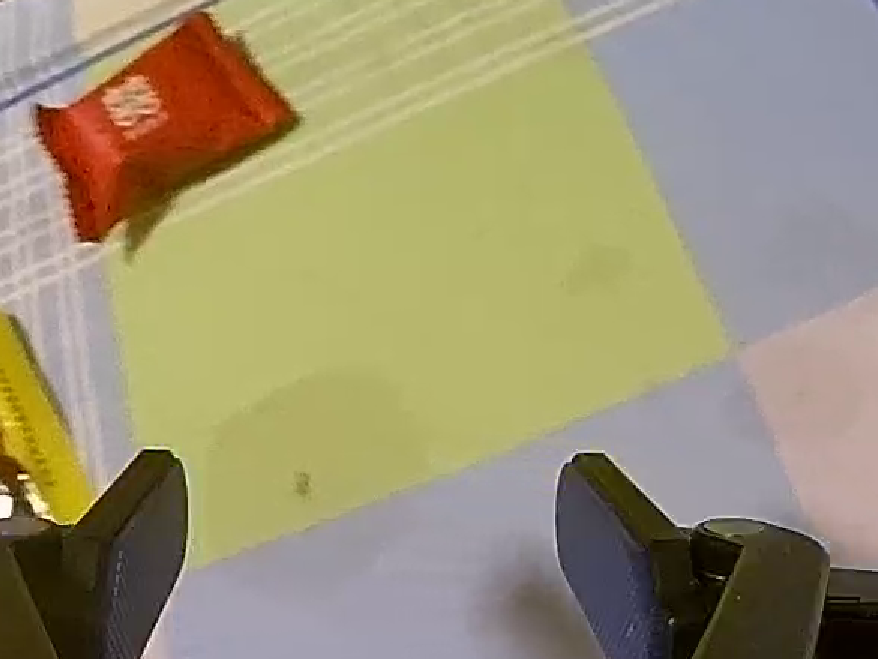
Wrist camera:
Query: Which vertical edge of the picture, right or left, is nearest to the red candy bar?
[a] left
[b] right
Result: [a] left
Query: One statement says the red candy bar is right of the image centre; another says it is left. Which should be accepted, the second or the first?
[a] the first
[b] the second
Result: [b] the second
